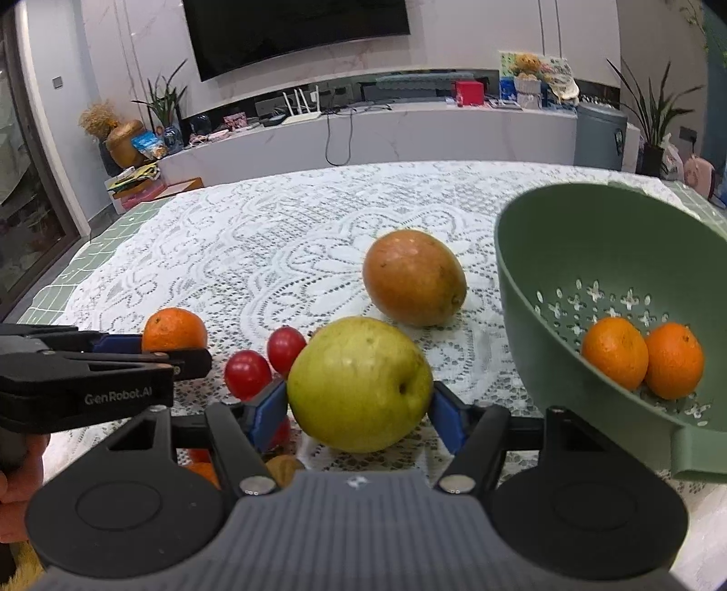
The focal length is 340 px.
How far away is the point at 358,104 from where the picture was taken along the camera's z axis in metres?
1.598

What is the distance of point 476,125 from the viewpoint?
4.498 ft

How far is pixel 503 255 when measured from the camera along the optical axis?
0.163 m

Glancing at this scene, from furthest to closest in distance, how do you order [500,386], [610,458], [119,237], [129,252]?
1. [119,237]
2. [129,252]
3. [500,386]
4. [610,458]

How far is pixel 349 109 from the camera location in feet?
5.032

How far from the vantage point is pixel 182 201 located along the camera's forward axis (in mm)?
550

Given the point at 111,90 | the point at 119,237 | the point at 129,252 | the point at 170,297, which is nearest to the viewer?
the point at 170,297

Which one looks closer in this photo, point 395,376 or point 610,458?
point 610,458

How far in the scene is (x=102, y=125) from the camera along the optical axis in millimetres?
1662

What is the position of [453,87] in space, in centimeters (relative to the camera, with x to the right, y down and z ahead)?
(50.7, -117.5, 150.4)

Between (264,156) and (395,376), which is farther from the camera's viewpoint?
(264,156)

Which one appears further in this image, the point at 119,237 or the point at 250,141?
the point at 250,141

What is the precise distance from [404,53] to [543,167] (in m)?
1.467

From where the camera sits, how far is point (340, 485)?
5.4cm

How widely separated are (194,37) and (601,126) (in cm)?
216.2

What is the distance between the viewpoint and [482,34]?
1.230 meters

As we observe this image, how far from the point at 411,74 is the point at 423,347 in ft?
5.977

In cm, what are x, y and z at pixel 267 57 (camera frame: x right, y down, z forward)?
(-49.3, -134.3, 143.1)

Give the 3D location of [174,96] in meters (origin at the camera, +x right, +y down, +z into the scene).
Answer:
(-1.177, -1.341, 1.632)

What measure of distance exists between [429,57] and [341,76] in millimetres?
488

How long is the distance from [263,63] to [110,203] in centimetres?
173.5

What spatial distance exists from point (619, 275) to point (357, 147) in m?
1.570

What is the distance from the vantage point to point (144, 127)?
179.9 cm
